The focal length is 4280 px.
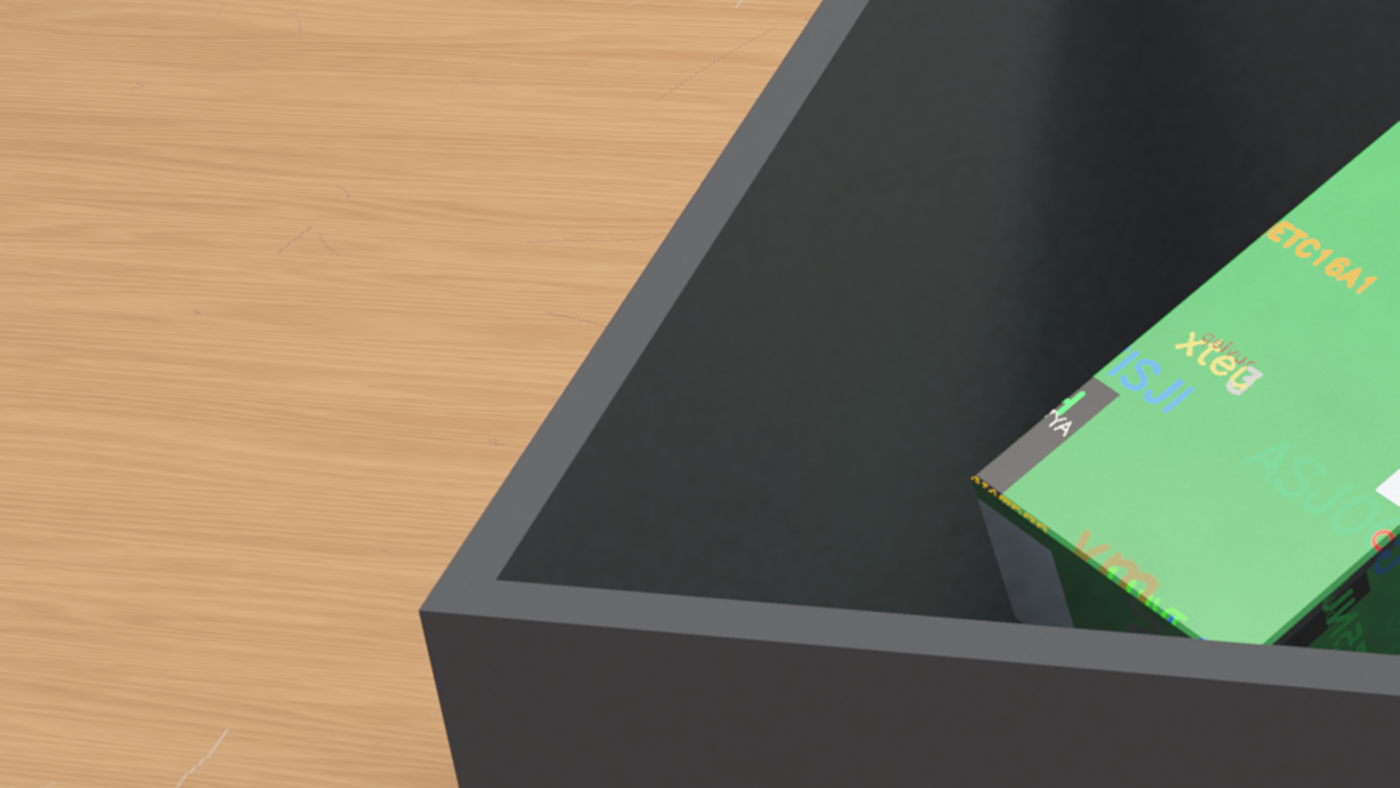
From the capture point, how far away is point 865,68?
0.827 meters

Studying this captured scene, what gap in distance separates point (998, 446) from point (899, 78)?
0.109m

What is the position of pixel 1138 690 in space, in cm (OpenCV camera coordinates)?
(6.5, 4.4, 63.3)

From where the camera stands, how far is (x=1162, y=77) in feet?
3.318

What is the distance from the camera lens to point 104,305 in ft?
4.010

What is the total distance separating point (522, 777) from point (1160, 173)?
38.5 cm

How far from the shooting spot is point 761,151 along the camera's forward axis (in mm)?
782

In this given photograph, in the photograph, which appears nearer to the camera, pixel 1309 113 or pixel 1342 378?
pixel 1342 378

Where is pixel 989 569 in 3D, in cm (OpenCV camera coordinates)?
(6.2, 3.8, 92.2)

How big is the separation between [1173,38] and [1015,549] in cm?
24.8

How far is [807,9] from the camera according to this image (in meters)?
1.312

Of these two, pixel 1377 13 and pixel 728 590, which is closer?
pixel 728 590

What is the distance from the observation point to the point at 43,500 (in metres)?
1.138

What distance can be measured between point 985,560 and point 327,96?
448 mm

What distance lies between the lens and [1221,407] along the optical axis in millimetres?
779

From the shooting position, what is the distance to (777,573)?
79.8cm

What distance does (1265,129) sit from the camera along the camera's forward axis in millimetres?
1009

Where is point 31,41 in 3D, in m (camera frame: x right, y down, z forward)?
(-0.215, -0.113, 1.375)

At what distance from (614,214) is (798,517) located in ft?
1.391

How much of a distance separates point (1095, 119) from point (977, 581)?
0.407 feet
